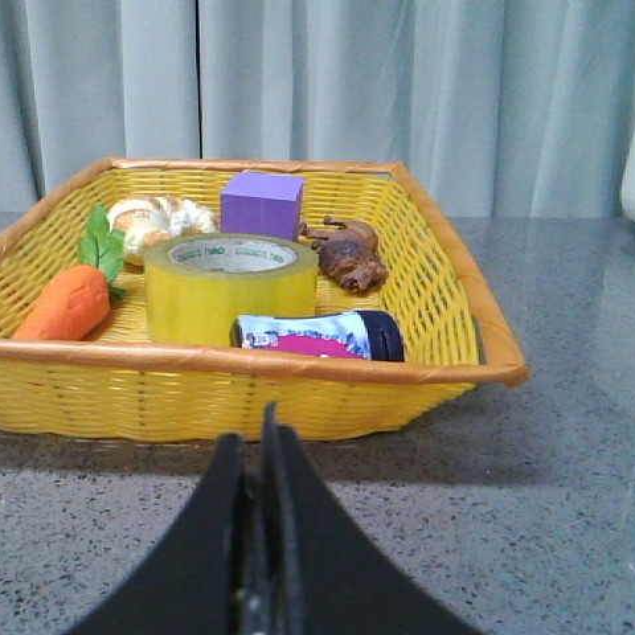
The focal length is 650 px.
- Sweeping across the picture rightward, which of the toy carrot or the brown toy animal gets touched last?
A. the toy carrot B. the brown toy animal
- B
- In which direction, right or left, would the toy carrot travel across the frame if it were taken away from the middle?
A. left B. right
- A
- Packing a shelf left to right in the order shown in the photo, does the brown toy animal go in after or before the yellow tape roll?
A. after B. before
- A
